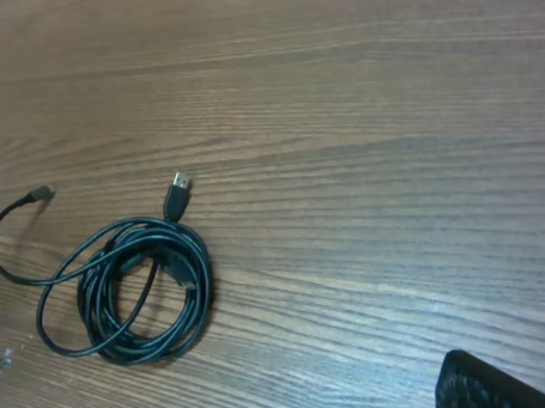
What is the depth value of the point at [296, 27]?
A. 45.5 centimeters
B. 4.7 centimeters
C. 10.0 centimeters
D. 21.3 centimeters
A.
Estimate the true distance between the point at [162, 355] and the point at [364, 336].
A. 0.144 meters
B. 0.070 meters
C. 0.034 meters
A.
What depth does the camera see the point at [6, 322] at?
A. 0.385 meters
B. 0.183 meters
A.
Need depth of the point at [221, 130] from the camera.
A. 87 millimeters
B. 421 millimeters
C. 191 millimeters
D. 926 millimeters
B.
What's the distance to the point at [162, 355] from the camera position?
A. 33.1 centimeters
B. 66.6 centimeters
A.
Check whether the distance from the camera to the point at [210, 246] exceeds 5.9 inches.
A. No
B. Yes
B.
